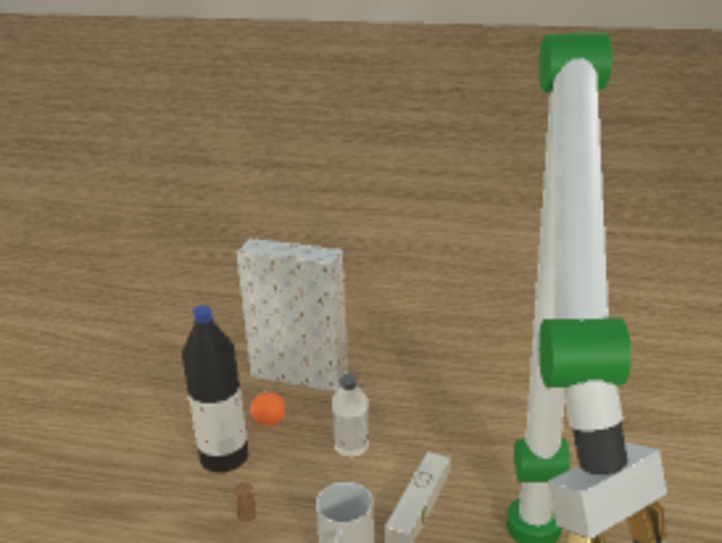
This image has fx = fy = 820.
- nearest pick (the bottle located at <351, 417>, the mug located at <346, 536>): mug
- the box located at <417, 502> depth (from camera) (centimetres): 131
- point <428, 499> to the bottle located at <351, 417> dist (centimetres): 20
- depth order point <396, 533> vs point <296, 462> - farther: point <296, 462>
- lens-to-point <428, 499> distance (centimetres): 131
